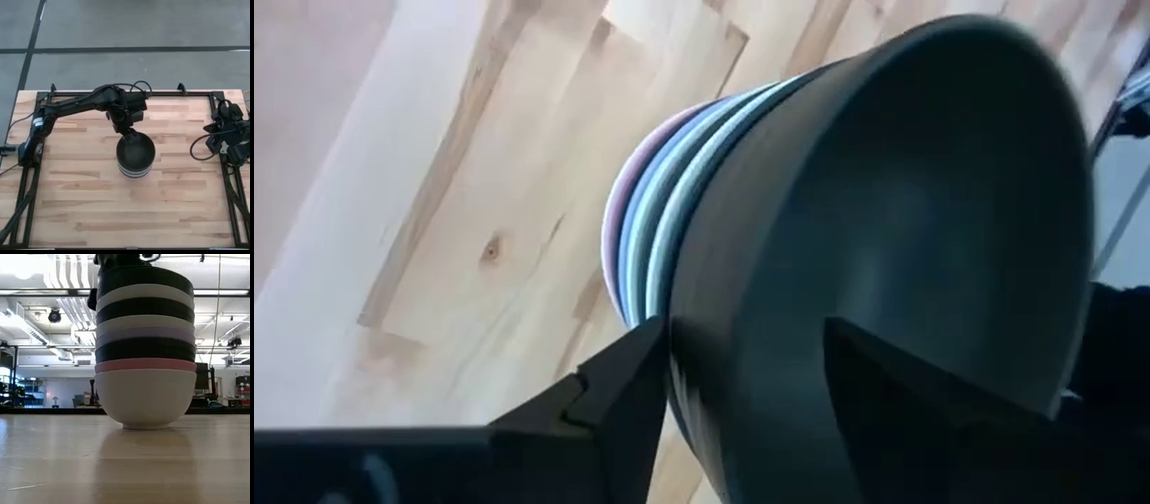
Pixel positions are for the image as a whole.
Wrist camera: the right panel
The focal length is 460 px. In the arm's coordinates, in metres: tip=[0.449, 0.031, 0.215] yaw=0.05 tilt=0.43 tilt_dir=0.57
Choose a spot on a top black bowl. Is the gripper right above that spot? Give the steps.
Top black bowl: pixel (912, 238)
Where the gripper would land: (607, 245)
Offset right in the picture ~ 0.090 m
Offset up in the picture ~ 0.017 m
Picture right, in the arm's axes = (cos(yaw), sin(yaw)) = (cos(0.05), sin(0.05)) = (0.999, 0.050)
Picture up, in the arm's axes = (-sin(yaw), cos(yaw)) = (-0.050, 0.999)
Move = offset right * picture right + offset up * picture up = 0.090 * (0.999, 0.050) + 0.017 * (-0.050, 0.999) = (0.089, 0.021) m
Target = tip + move = (0.449, 0.031) + (0.089, 0.021) = (0.538, 0.052) m
Length of the move = sqrt(0.089**2 + 0.021**2) = 0.091 m
Lined up (within 0.02 m)? 0.091 >= 0.02, so no
